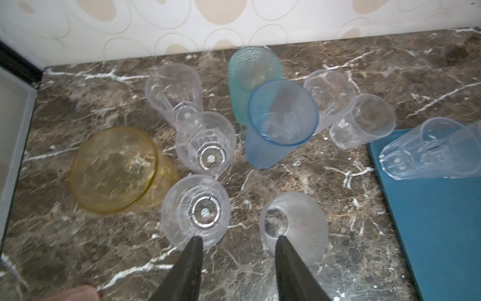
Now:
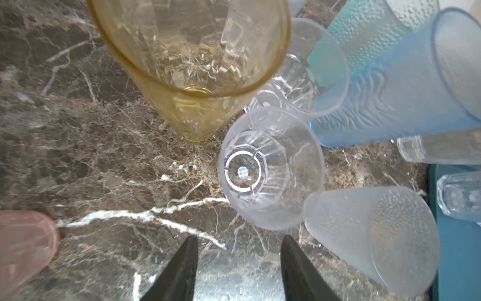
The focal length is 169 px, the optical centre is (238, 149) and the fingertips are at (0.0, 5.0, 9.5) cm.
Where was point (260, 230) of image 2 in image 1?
[230, 250]
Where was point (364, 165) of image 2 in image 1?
[305, 168]
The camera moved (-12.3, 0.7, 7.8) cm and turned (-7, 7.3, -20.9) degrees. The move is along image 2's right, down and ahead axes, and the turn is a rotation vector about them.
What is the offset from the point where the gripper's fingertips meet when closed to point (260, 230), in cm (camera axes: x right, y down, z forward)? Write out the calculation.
In image 1: (230, 250)
Lens distortion: small
Without the rotation = (230, 250) rotated by (7, -7.3, 20.9) degrees = (179, 214)
Shift in x = 179 - 260 = -81 px
Pixels from centre = 179 - 238 = -59 px
Depth = (focal length · move right - pixels from centre · move ahead) / shift = (169 · (-12.3) - (-59) · 7.8) / (-81) = (-2078.7 - (-460.2)) / (-81) = -1618.5 / (-81) = 20.0 cm
Right of the camera ≈ 2.6 cm
Down from the camera ≈ 9.0 cm
Offset = (right, down, depth) - fingertips = (2.6, 9.0, 20.0) - (0.0, 5.0, 9.5) = (2.6, 4.0, 10.5) cm
Would the fingertips close on that exact spot? no
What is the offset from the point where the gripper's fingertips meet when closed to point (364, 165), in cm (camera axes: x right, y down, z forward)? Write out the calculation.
In image 1: (305, 168)
Lens distortion: small
Without the rotation = (305, 168) rotated by (7, -7.3, 20.9) degrees = (274, 165)
Shift in x = 274 - 364 = -90 px
Pixels from centre = 274 - 238 = 36 px
Depth = (focal length · move right - pixels from centre · move ahead) / shift = (169 · (-12.3) - 36 · 7.8) / (-90) = (-2078.7 - 280.8) / (-90) = -2359.5 / (-90) = 26.2 cm
Right of the camera ≈ 19.6 cm
Down from the camera ≈ 2.3 cm
Offset = (right, down, depth) - fingertips = (19.6, 2.3, 26.2) - (0.0, 5.0, 9.5) = (19.6, -2.7, 16.7) cm
Would the fingertips close on that exact spot? no
